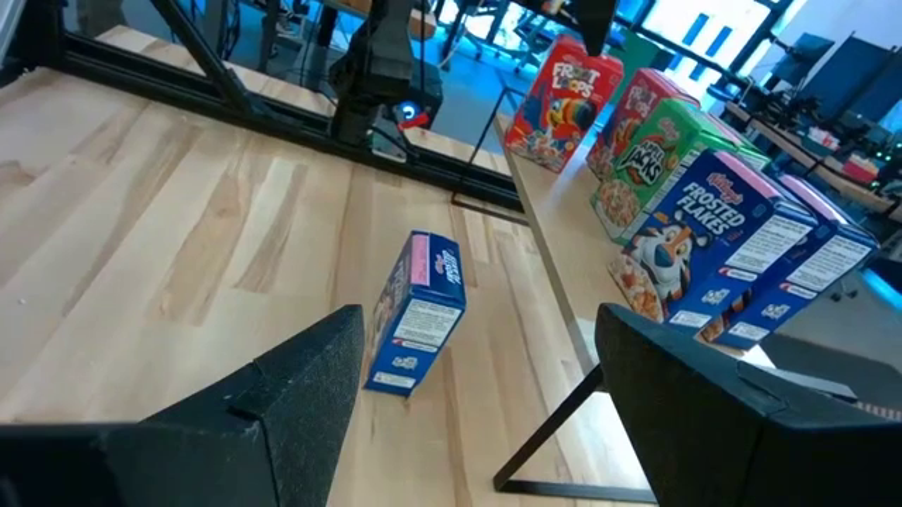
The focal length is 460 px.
Relative to my fingers, the green box at pixel <678, 133> is on my right.
Relative to the jaws, the side-to-side position of the blue cereal box at pixel <725, 224> is 16.9 cm right.
To point straight at the green box at pixel <678, 133>, the robot's hand shifts in its camera picture up.
The green box at pixel <678, 133> is at a depth of 38.3 cm.
The approach-axis offset between the TCP and the blue cereal box at pixel <725, 224> is 18.5 cm.
